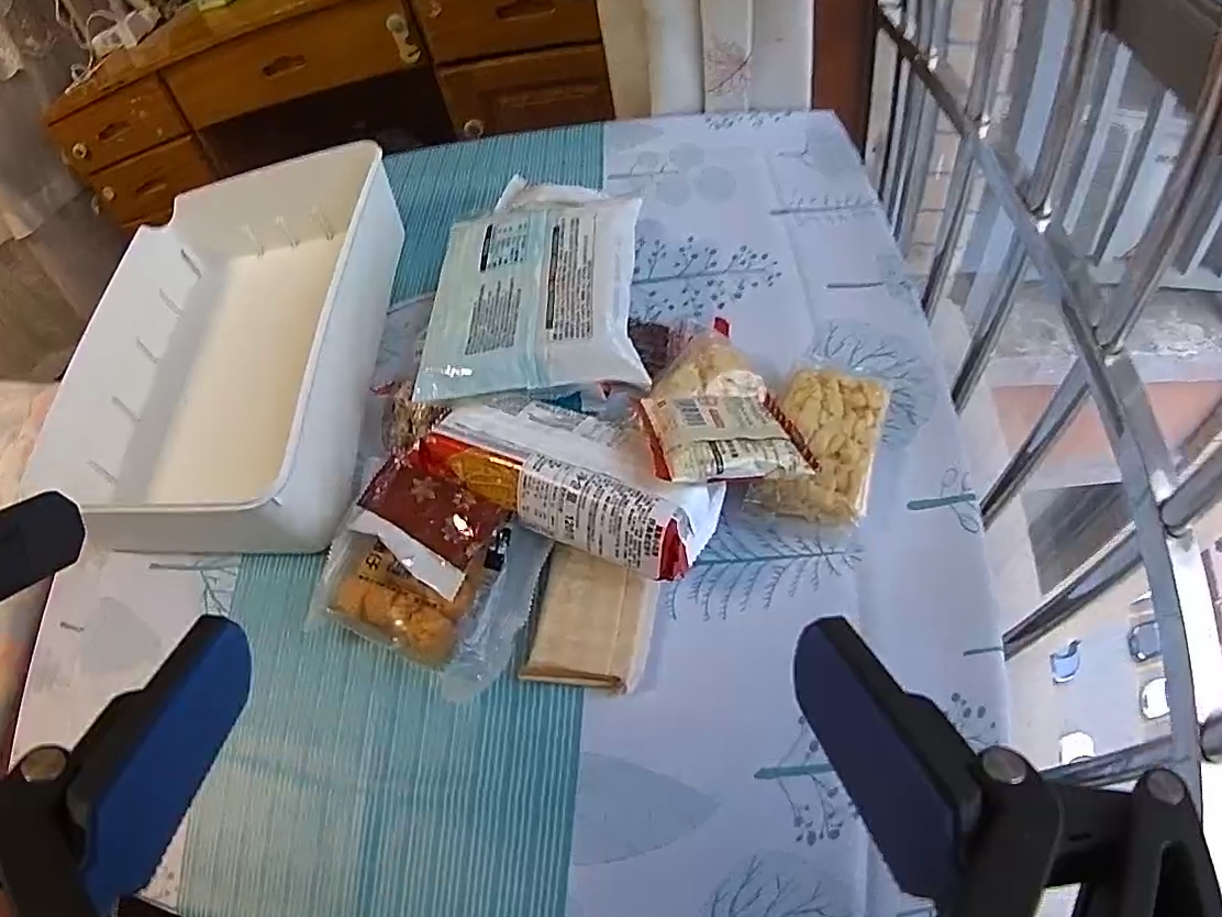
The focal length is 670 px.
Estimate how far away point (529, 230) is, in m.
0.417
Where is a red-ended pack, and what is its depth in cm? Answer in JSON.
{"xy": [576, 496], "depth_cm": 32.2}
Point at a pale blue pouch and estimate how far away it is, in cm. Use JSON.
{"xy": [531, 308], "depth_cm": 37.9}
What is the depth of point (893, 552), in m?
0.322
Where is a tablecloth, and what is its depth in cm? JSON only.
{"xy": [409, 824], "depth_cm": 30.3}
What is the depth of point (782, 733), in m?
0.290
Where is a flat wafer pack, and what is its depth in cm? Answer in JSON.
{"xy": [585, 627], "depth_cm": 32.8}
